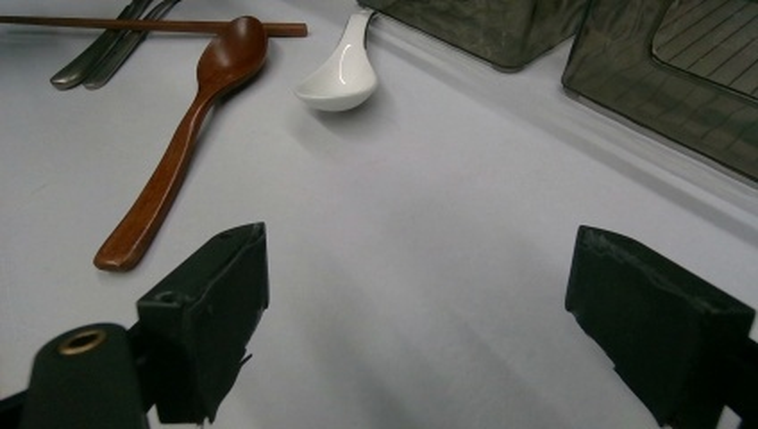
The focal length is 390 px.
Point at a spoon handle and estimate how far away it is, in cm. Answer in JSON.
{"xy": [122, 251], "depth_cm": 15.6}
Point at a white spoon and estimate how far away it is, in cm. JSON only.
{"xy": [340, 84], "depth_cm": 20.9}
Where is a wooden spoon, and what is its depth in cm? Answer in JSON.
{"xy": [229, 63], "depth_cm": 22.7}
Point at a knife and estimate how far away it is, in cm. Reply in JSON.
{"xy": [72, 74], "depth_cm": 25.2}
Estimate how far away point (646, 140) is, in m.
0.18
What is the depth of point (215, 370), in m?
0.07
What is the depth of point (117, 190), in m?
0.19
